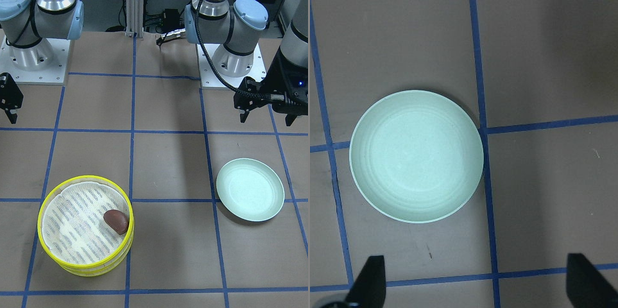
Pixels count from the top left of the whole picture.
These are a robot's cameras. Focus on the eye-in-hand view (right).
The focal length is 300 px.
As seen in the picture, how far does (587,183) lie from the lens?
477mm

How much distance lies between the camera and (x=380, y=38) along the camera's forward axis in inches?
17.34

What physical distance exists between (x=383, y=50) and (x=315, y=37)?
0.106 m

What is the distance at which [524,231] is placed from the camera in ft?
1.601

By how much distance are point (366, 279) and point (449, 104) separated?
1.107 ft

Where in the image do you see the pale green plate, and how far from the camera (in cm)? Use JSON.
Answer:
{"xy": [415, 155], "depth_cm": 46.4}

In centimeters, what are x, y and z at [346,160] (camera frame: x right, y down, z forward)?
(-18.8, 1.1, 46.7)

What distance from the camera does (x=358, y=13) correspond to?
43.5cm

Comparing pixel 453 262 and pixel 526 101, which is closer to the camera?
pixel 526 101

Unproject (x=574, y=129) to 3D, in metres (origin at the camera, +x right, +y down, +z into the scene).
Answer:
(0.170, -0.037, 0.464)

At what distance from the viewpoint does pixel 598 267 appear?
498 mm

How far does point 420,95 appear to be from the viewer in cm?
43.4

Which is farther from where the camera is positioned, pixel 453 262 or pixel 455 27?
pixel 453 262

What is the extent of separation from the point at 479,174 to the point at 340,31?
0.301 m

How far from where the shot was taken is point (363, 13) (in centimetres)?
43.5

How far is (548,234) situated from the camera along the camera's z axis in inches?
19.25

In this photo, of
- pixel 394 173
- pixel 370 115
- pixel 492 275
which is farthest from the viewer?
pixel 492 275

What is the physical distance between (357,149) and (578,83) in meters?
0.349
